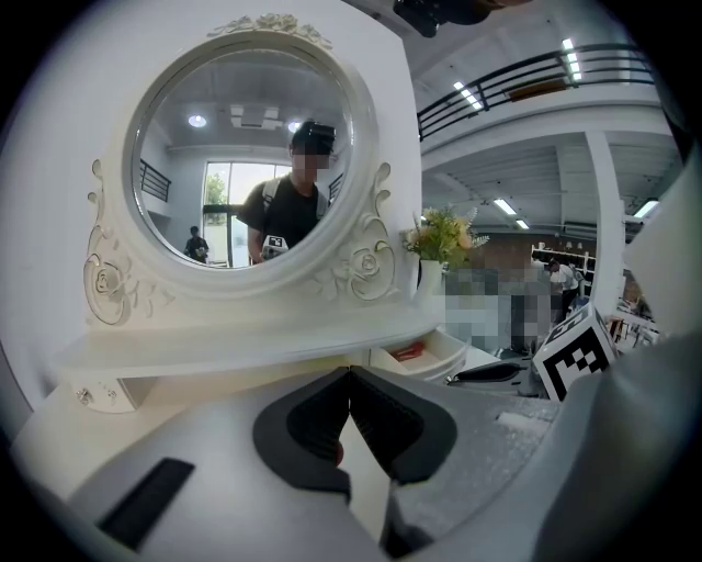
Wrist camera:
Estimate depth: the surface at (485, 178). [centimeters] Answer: Its depth is about 218.2 cm.
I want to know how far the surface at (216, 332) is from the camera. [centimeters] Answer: About 23.0 cm.
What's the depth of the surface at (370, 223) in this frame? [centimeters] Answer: Approximately 32.6 cm.
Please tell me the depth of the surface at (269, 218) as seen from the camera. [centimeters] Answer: Roughly 26.6 cm from the viewpoint.
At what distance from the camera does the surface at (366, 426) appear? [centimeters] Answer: Roughly 8.0 cm from the viewpoint.
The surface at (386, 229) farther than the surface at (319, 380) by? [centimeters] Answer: The surface at (386, 229) sits 26.4 cm further back.
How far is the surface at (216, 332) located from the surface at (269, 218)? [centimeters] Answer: About 21.6 cm apart.
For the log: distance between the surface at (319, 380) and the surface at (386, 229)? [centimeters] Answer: Around 32.7 cm.
